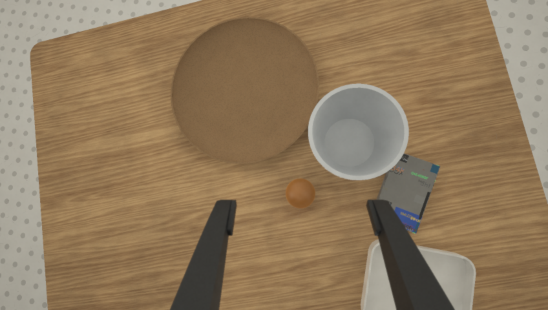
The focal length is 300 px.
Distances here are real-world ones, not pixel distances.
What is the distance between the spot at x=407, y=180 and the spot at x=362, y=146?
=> 6.2 centimetres
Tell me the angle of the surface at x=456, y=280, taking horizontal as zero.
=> 0 deg
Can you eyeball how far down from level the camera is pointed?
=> 80 deg
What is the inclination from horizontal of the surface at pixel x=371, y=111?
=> 75 deg
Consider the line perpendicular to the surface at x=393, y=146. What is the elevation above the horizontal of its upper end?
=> 7 deg
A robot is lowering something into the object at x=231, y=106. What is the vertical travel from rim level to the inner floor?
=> 1.4 centimetres
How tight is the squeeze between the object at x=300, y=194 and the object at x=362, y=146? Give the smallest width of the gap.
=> 2.6 centimetres
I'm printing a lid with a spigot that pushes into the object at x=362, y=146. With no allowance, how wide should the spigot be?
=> 8.5 centimetres
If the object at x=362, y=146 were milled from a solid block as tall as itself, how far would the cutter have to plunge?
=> 6.9 centimetres
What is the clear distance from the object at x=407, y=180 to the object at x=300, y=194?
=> 6.6 centimetres
